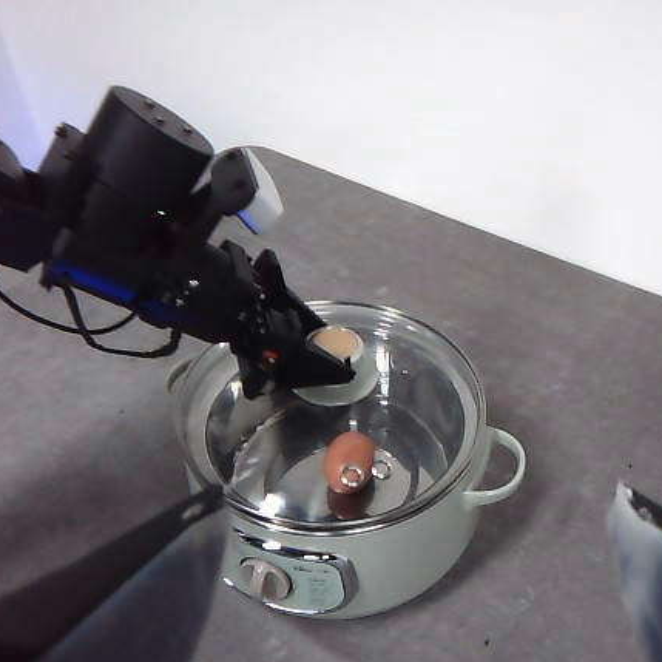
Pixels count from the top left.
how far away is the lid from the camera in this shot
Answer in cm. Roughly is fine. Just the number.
62
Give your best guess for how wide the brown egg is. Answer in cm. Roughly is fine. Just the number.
4
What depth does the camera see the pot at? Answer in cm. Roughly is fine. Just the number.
50
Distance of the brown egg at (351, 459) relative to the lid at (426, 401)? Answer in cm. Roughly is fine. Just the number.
9
